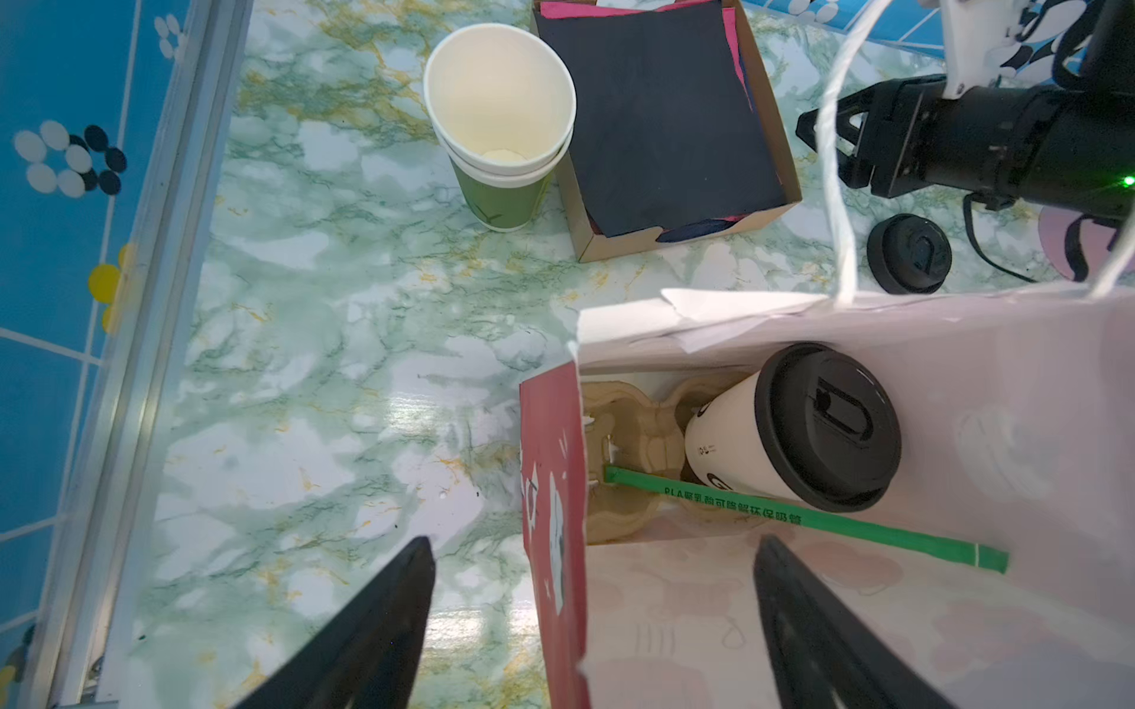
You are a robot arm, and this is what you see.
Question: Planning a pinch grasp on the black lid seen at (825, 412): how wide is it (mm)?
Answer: I'd say 75 millimeters.

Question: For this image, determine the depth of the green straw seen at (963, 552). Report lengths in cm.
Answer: The green straw seen at (963, 552) sits about 18.7 centimeters away.

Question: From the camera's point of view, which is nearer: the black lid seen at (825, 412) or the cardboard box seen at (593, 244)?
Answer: Closer: the black lid

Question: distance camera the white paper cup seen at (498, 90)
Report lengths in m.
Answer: It's 0.270 meters away.

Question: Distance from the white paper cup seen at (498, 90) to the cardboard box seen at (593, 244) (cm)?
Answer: I get 12.3 centimeters.

